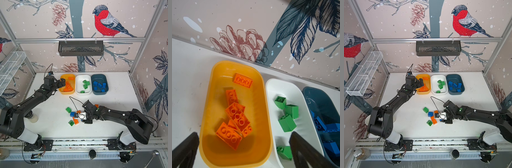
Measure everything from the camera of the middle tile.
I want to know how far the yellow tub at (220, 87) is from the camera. 12.0 inches
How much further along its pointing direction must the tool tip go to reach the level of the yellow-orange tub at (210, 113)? 5.2 inches
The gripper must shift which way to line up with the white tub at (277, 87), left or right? right
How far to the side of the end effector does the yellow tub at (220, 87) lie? 2.8 inches to the left
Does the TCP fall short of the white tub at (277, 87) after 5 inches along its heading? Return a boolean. true
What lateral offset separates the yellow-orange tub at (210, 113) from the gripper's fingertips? 3.5 inches to the left
